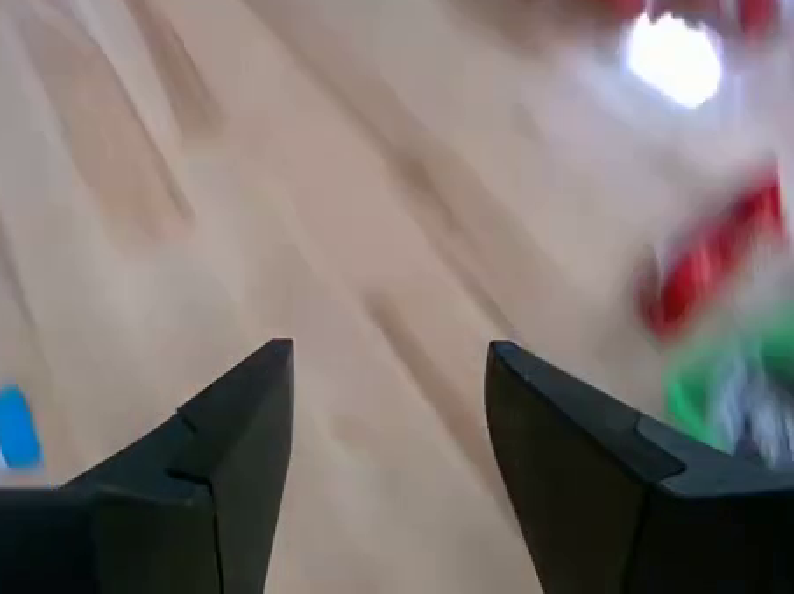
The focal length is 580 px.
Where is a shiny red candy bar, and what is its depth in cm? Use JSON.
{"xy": [686, 281], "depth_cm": 22.5}
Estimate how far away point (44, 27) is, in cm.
36.8
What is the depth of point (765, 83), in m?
0.305
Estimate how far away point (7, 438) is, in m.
0.224
